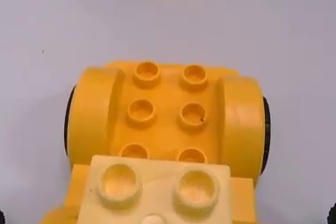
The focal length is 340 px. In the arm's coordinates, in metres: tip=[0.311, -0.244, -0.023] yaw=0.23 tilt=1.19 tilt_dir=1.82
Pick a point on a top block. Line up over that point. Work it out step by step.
Top block: pixel (153, 220)
Where the gripper would land: (163, 211)
Gap right in the picture: about -0.002 m
Gap up in the picture: about -0.012 m
Picture right, in the arm's axes = (cos(yaw), sin(yaw)) = (cos(0.23), sin(0.23)) = (0.974, 0.228)
Picture up, in the arm's axes = (-sin(yaw), cos(yaw)) = (-0.228, 0.974)
Move = gap right * picture right + gap up * picture up = -0.002 * (0.974, 0.228) + (-0.012) * (-0.228, 0.974) = (0.001, -0.012) m
Target = tip + move = (0.311, -0.244) + (0.001, -0.012) = (0.312, -0.256) m
Length of the move = sqrt(0.001^2 + (-0.012)^2) = 0.012 m
Lined up already (within 0.02 m)? 0.012 < 0.02, so yes
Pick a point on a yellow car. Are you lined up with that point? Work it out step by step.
Yellow car: pixel (168, 111)
Where the gripper would land: (163, 211)
Gap right in the picture: about 0.002 m
Gap up in the picture: about 0.028 m
Picture right, in the arm's axes = (cos(yaw), sin(yaw)) = (cos(0.23), sin(0.23)) = (0.974, 0.228)
Picture up, in the arm's axes = (-sin(yaw), cos(yaw)) = (-0.228, 0.974)
Move = gap right * picture right + gap up * picture up = 0.002 * (0.974, 0.228) + 0.028 * (-0.228, 0.974) = (-0.004, 0.028) m
Target = tip + move = (0.311, -0.244) + (-0.004, 0.028) = (0.307, -0.216) m
Length of the move = sqrt((-0.004)^2 + 0.028^2) = 0.028 m
Lined up (within 0.02 m)? 0.028 >= 0.02, so no
